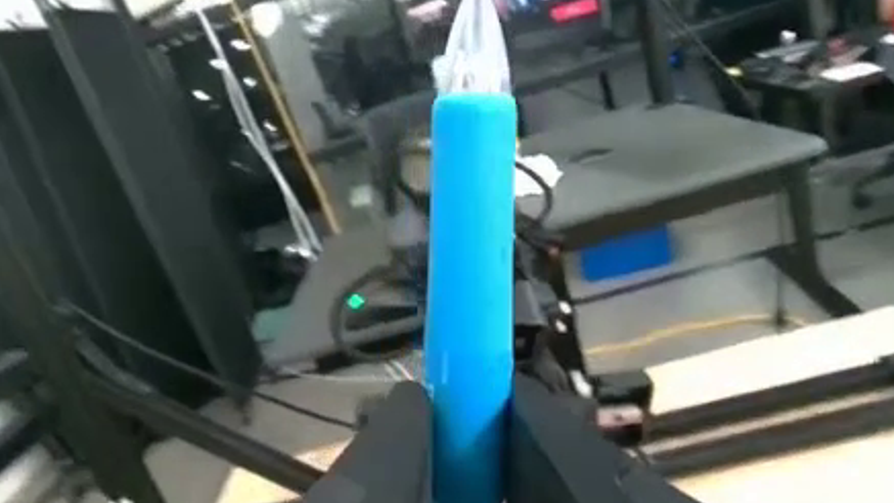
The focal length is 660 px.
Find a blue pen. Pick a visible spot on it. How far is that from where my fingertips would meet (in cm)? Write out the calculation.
Where the fingertips would meet: pixel (460, 406), depth ≈ 10.9 cm
Blue pen: pixel (473, 119), depth ≈ 9.3 cm
Forward = object depth - fingertip depth = 9.3 - 10.9 = -1.6 cm
Right of the fingertips ≈ 0.0 cm
Down from the fingertips ≈ -4.3 cm
Straight-line distance = √(forward² + right² + down²) = √((-1.6)² + 0.0² + (-4.3)²) = 4.6 cm
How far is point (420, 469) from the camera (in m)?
0.073
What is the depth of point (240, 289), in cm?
325.1
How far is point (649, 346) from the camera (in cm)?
245.8
